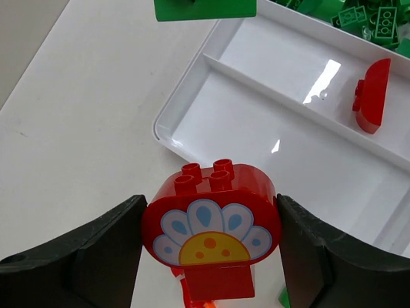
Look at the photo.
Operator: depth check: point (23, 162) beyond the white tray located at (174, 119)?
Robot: Yes
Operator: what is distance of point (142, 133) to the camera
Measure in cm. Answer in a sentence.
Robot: The image puts point (142, 133) at a depth of 38.1cm.
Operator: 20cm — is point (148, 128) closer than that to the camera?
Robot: No
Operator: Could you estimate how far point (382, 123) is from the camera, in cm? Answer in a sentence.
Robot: The camera's distance to point (382, 123) comes out to 28.7cm.
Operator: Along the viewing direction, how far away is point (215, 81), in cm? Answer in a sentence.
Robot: Point (215, 81) lies at roughly 35.6cm from the camera.
